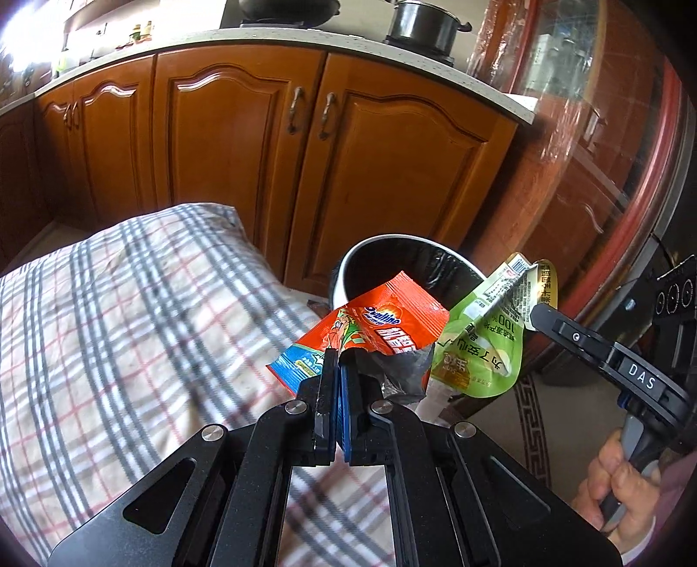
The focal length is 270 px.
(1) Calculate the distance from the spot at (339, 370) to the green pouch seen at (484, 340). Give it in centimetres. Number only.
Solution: 9.8
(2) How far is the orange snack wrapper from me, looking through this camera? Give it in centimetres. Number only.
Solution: 12.0
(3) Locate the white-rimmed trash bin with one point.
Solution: (348, 261)
